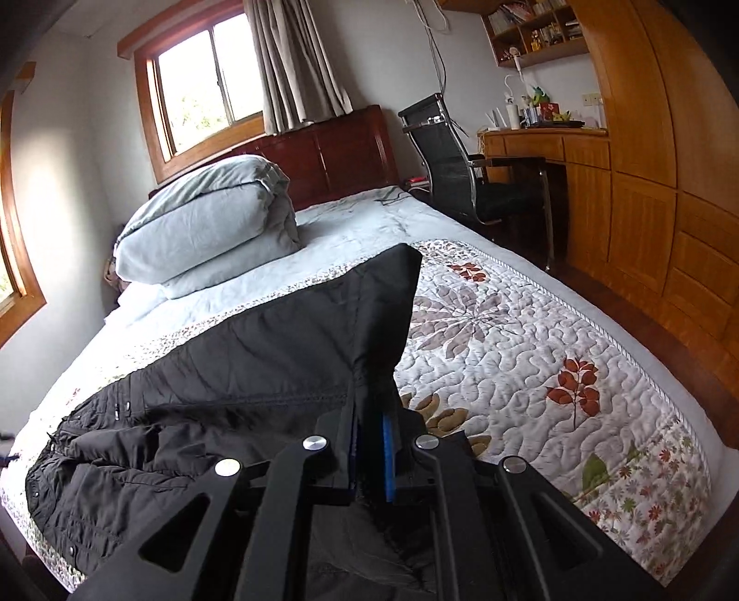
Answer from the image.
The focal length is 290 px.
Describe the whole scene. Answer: This is a bedroom with a large bed covered by a floral quilt, with folded grey bedding near the dark wood headboard. A black garment lies across the bed in front of the gripper. A black office chair stands by a wooden desk and cabinets on the right, and there is a window with a curtain behind the bed.
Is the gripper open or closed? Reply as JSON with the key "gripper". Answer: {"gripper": "closed"}
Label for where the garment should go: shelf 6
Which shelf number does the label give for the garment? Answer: Shelf 6
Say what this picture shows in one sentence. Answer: A gripper is at a black garment on a bed with a floral quilt, in a bedroom with wooden furniture.
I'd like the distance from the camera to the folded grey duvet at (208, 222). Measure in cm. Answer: Depth: 84.6 centimeters.
